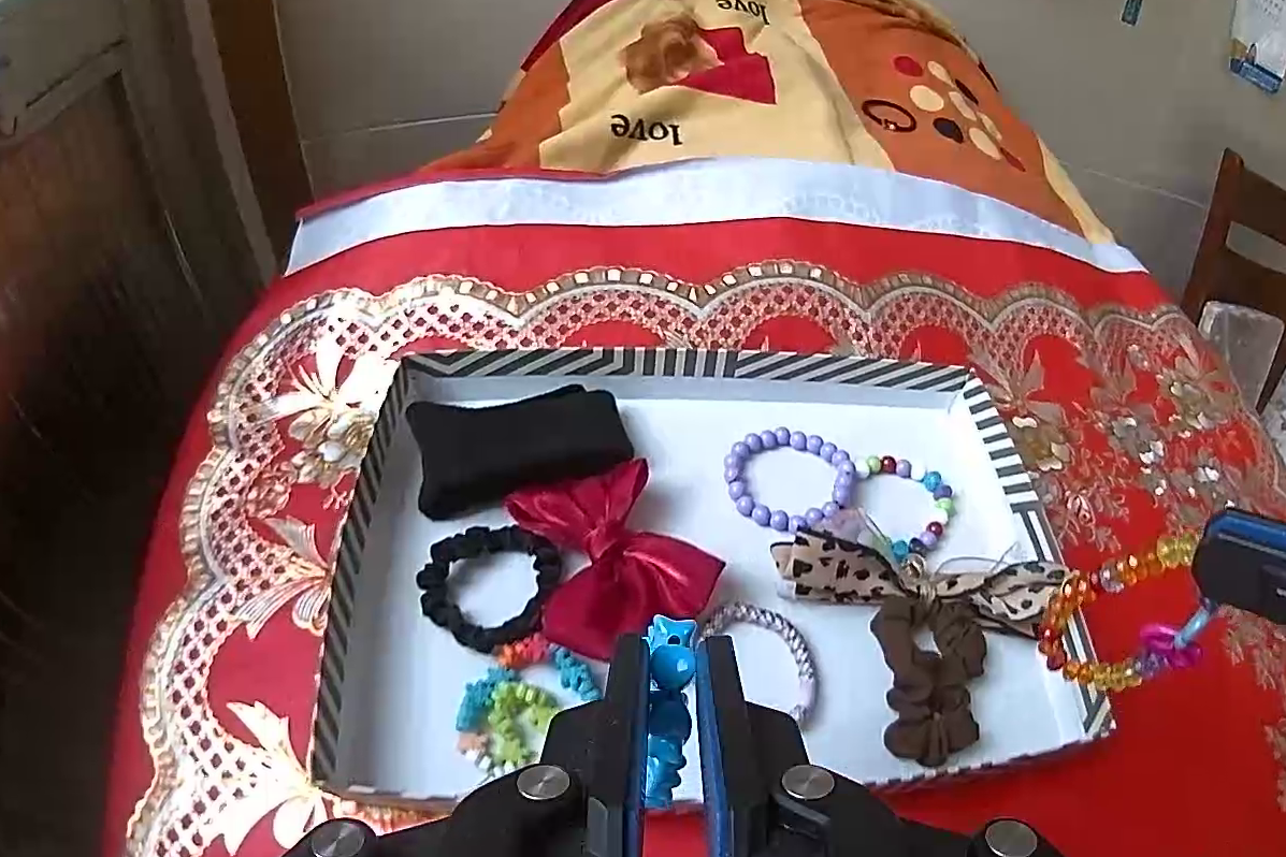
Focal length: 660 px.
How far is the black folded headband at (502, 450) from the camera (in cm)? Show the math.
True span ≈ 10.0 cm
Opposite edges: (421, 463), (626, 432)
Apparent span = √((626 − 421)² + (463 − 432)²) = 207 px
Depth = focal length × true span / apparent span = 660 × 10.0 / 207 = 31.9 cm
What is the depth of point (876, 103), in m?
0.482
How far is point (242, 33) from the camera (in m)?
0.425
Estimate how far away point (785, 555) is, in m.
0.284
